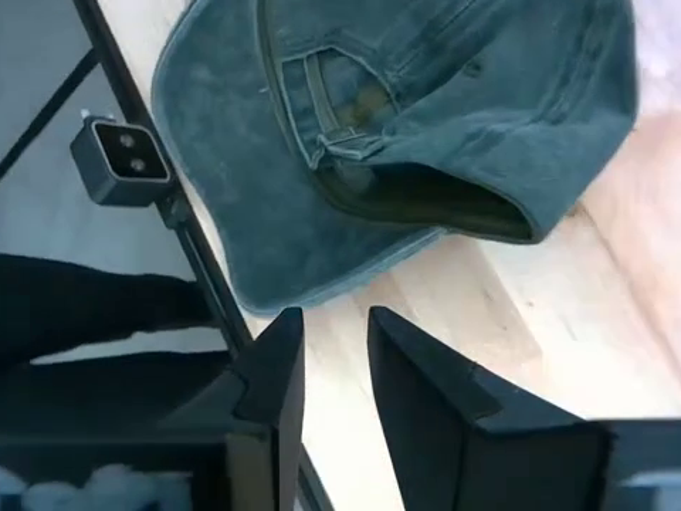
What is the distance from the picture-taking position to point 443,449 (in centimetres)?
7.0

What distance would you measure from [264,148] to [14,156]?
1.815 metres

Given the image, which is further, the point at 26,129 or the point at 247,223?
the point at 26,129

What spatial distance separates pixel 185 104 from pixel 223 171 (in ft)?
0.138

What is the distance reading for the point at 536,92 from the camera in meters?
0.202

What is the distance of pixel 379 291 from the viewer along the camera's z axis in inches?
9.74

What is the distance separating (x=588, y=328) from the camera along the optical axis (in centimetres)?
20.9

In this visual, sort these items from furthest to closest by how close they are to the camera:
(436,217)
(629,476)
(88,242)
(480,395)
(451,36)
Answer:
(88,242) > (451,36) > (436,217) > (480,395) > (629,476)

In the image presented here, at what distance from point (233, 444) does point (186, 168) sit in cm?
25.5

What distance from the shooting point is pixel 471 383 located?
0.235ft

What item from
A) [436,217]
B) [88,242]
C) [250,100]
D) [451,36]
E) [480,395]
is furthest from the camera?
[88,242]

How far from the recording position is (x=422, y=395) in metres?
0.077

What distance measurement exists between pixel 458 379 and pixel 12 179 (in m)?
2.008

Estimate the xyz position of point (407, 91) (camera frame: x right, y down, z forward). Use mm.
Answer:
(32, -79, 226)

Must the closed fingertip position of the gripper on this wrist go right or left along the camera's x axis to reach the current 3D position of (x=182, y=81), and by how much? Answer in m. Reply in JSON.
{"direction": "left", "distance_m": 0.084}

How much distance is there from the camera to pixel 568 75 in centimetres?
19.7

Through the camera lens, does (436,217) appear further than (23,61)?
No

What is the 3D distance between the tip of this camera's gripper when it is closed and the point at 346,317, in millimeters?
147

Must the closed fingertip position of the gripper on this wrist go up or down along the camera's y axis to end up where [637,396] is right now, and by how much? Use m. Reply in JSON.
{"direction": "down", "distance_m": 0.041}

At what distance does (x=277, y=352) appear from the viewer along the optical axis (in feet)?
0.261

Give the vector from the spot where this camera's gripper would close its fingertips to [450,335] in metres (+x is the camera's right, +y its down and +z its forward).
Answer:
(0.053, 0.021, 0.124)

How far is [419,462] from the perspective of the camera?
0.079 m

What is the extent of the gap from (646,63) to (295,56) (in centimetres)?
15.1

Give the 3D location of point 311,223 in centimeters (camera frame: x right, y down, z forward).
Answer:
(-1.7, -1.8, 25.4)

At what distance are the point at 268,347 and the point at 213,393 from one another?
0.73 inches

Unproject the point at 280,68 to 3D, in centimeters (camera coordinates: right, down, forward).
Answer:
(-3.1, -9.4, 23.1)

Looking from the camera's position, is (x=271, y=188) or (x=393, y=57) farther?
(x=271, y=188)
